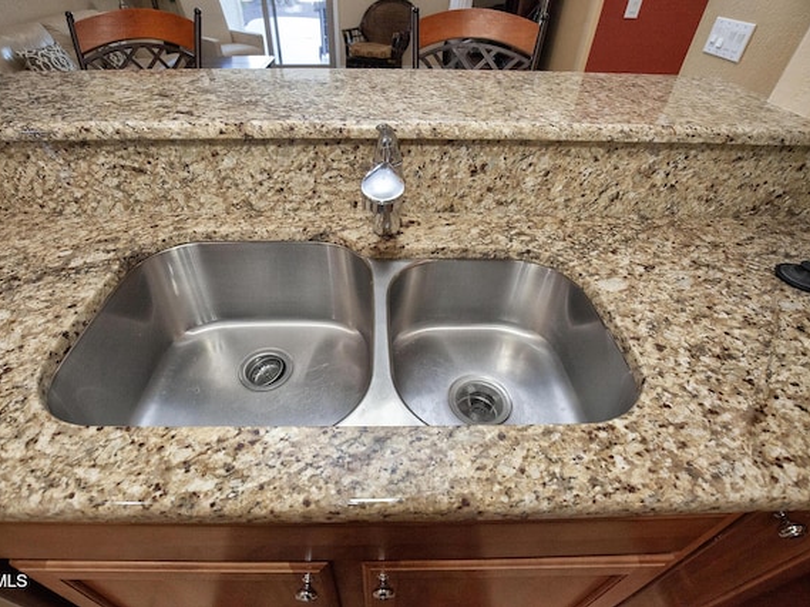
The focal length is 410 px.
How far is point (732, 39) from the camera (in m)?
1.801
